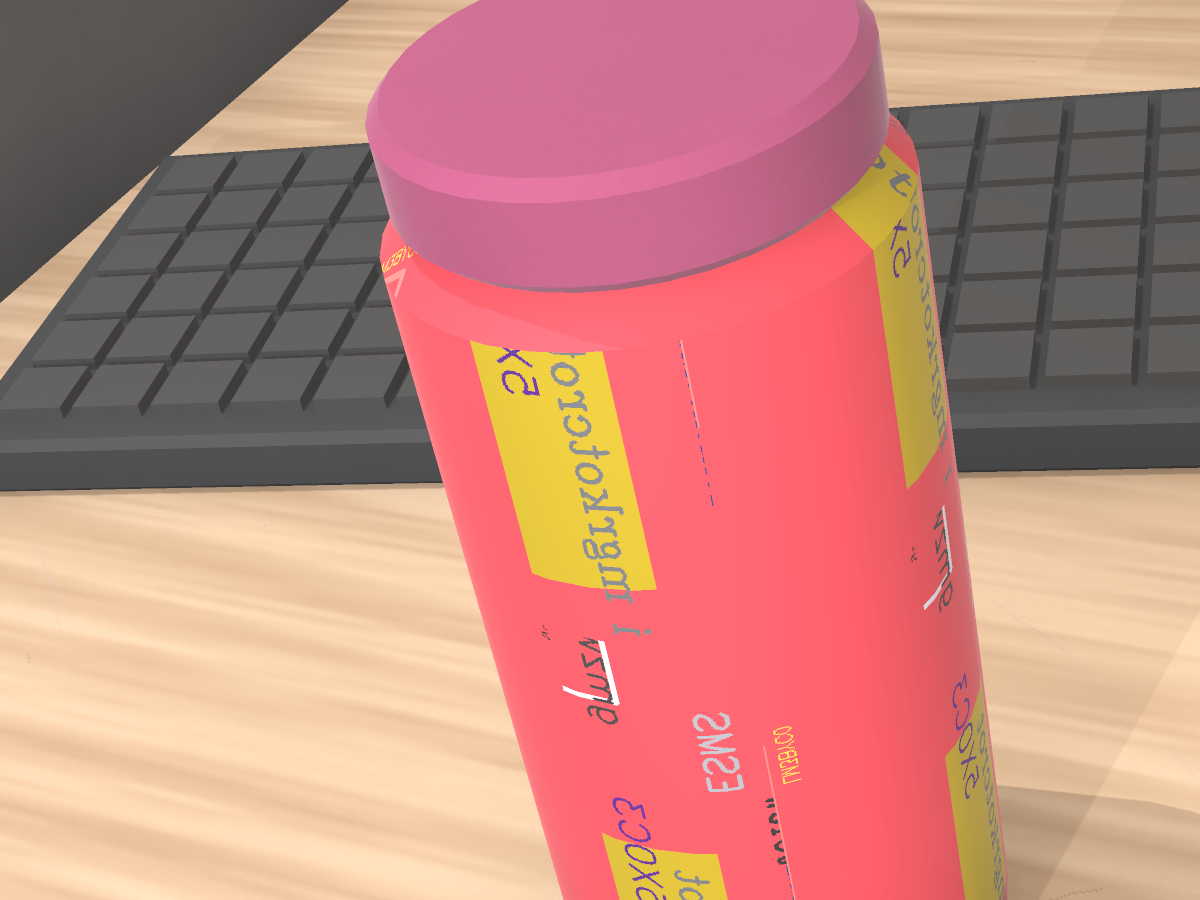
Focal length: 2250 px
Operator: Can you see whether pixel (74,239) or pixel (713,263) is farther from the camera?
Robot: pixel (74,239)
Operator: Depth of the jar seen at (697,441) from the viewer? Report lengths in centimetres.
Robot: 26.0cm
Operator: Distance of the jar seen at (697,441) relative to pixel (824,125)? Report lengths in centimetres.
Robot: 3.9cm
Operator: What's the range from the camera to pixel (530,356)? Report lengths in centimetres.
Robot: 25.7cm
Operator: Depth estimate for pixel (681,327), please. Report lengths in centimetres.
Robot: 25.3cm
